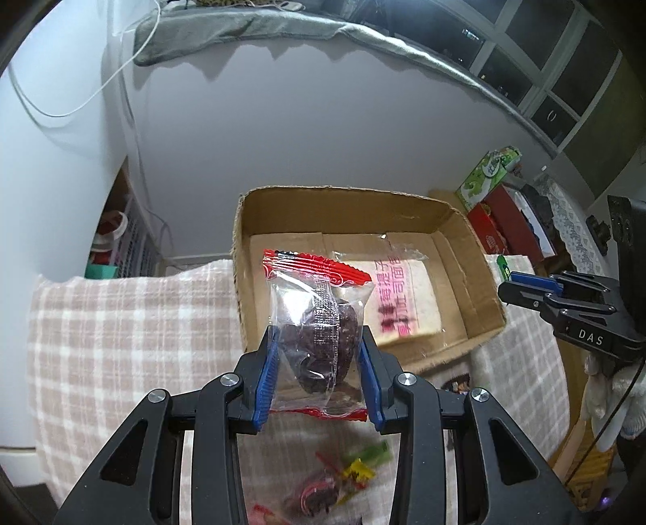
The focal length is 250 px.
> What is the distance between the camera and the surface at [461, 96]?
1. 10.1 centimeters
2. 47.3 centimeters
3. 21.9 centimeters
2. 47.3 centimeters
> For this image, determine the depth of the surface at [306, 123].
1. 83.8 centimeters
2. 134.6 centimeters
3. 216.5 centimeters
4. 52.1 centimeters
4. 52.1 centimeters
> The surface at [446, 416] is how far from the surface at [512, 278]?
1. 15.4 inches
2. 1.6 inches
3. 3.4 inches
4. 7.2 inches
4. 7.2 inches
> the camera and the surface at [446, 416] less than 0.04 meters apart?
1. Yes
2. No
2. No
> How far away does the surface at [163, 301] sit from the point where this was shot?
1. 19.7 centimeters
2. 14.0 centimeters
1. 19.7 centimeters
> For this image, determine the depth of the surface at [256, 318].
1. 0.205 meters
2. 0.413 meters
1. 0.205 meters
